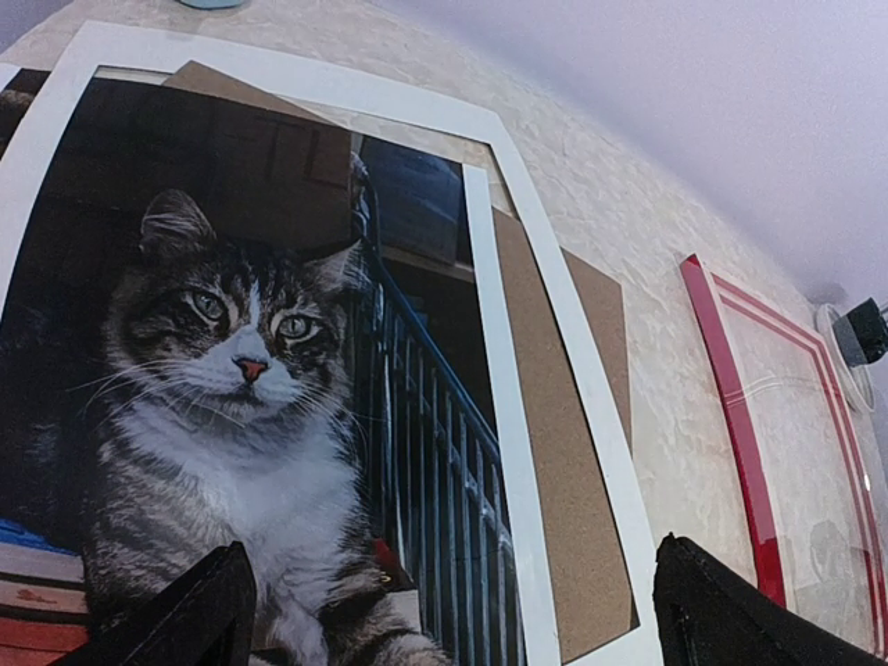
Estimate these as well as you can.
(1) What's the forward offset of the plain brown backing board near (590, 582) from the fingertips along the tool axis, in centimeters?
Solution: 6.1
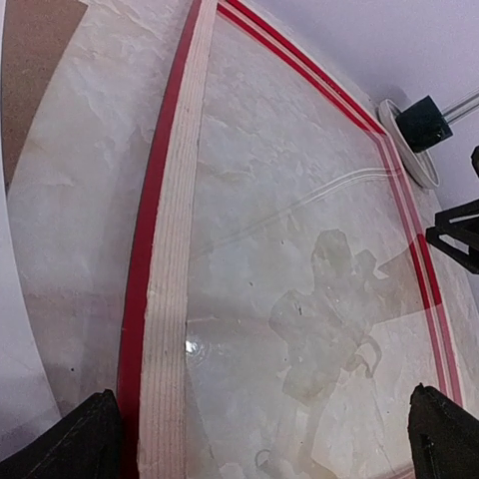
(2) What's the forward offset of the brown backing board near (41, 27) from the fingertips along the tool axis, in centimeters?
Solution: 10.6
